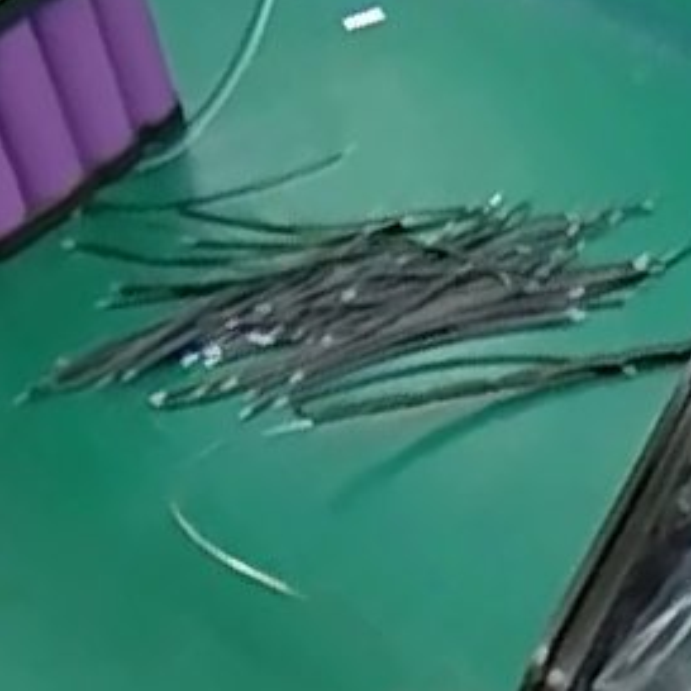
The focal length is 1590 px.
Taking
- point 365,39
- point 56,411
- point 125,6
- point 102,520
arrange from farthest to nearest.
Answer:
point 365,39 → point 125,6 → point 56,411 → point 102,520

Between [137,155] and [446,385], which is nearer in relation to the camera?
[446,385]

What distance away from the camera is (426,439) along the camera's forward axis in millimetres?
422

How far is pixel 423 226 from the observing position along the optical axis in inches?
18.66

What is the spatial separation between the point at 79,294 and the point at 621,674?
24.0cm

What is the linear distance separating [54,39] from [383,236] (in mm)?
113

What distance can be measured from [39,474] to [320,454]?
2.84 inches

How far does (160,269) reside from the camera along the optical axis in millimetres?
485

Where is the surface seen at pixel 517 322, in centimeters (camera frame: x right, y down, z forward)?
(4.8, -0.6, 44.1)

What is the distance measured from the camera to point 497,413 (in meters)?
0.423

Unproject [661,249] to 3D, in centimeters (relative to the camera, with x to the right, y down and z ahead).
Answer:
(9.1, -2.8, 45.4)

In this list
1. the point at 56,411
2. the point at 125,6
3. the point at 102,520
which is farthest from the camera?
the point at 125,6

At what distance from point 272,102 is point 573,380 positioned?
0.584ft

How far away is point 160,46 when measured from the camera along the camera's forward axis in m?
0.511

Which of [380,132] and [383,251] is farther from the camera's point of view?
[380,132]

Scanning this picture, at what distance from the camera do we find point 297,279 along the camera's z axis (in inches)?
18.33

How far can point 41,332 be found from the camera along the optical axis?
1.526ft

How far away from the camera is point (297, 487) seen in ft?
1.353

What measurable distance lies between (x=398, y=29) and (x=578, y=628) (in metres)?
0.341

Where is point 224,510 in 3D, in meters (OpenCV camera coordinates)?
(-0.030, 0.041, 0.410)

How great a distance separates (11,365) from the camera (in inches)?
17.93

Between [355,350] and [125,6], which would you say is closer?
[355,350]

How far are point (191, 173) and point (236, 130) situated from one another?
0.027 metres
